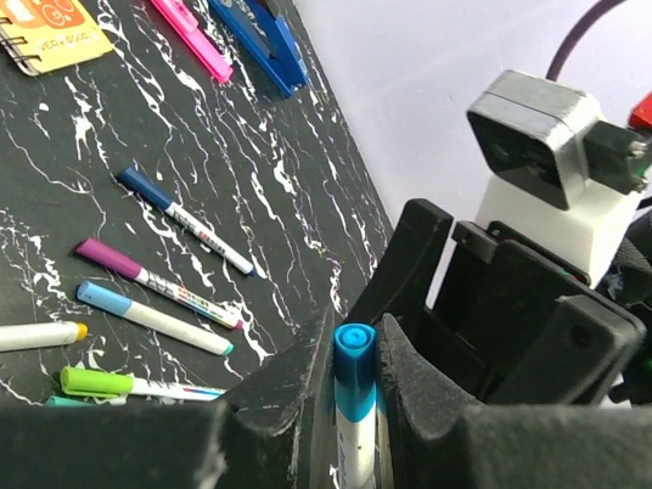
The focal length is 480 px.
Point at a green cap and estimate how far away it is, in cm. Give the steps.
Location: (79, 382)
Opposite edges: (60, 380), (130, 388)
Apparent span = √((130 - 60)² + (388 - 380)²) = 70 px
Physical span ≈ 4.0 cm
Distance = focal length · physical span / apparent span = 480 · 4.0 / 70 = 27.4 cm
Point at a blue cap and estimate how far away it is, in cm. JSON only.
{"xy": [130, 178], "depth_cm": 34.8}
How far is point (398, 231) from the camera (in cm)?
20.9
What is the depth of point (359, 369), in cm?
12.9
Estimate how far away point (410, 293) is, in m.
0.203
